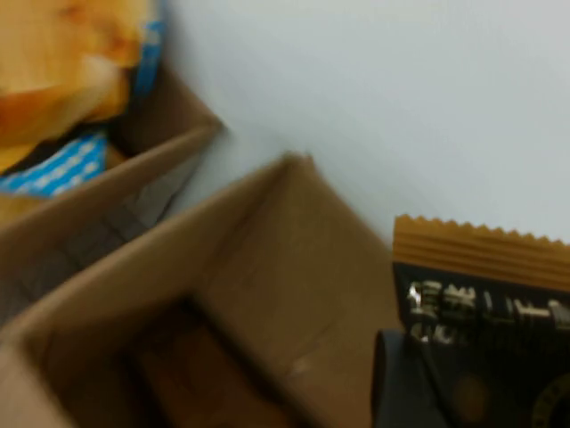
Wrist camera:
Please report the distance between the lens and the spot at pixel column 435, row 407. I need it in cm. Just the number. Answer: 8.6
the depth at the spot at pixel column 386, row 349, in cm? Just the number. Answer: 10.4
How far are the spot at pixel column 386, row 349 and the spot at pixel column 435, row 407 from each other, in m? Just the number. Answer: 0.020
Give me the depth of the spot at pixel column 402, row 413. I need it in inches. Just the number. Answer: 3.3
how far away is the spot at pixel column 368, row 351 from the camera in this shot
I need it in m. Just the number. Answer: 0.345
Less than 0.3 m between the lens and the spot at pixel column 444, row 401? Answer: yes
